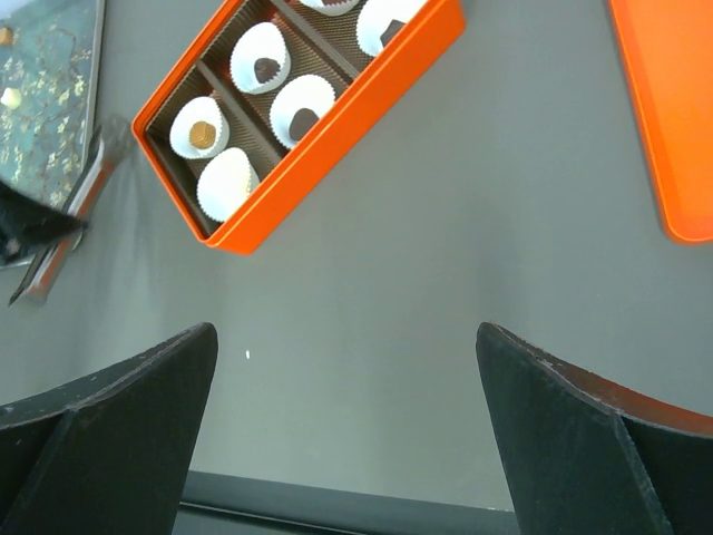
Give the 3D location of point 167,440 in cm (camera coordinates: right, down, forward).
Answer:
(-4.8, 4.3, 10.9)

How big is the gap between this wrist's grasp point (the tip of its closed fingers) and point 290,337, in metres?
0.286

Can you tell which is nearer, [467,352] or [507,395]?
[507,395]

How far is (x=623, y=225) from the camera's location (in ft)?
1.042

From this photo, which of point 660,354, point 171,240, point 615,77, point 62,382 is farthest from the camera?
point 62,382

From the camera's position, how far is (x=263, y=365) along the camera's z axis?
17.09 inches

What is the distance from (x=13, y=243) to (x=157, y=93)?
8.35 inches

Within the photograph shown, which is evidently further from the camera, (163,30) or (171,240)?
(163,30)

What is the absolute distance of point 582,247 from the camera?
0.327 meters

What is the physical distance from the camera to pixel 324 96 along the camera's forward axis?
1.349 feet

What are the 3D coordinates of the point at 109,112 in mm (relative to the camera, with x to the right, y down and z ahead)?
(-344, -222, 603)

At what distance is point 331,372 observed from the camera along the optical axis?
0.401 meters

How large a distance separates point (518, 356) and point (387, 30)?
386 mm

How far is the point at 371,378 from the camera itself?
15.10 inches

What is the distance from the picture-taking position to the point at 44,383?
580 millimetres

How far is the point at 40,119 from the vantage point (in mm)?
666

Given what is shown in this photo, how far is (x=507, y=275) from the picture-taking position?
0.347 m

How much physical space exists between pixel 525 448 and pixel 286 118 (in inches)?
15.55

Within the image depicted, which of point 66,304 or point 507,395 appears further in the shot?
point 66,304

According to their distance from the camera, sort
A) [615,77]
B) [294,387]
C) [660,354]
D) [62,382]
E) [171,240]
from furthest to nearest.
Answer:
[62,382] > [171,240] > [294,387] > [615,77] > [660,354]

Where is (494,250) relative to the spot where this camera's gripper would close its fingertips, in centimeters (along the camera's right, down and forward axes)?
(11.6, -3.7, 20.5)

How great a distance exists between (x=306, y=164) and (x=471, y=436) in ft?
0.893

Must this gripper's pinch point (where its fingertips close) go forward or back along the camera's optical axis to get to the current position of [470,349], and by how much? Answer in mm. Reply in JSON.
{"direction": "forward", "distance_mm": 202}

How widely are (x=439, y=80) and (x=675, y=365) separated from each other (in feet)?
0.969

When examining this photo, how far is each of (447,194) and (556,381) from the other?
0.991 ft

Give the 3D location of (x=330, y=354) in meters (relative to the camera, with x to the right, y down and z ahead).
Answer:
(-0.024, 0.077, 0.404)

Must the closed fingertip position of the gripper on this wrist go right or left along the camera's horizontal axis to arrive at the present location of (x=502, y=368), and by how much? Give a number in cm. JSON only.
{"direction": "right", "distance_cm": 4.5}
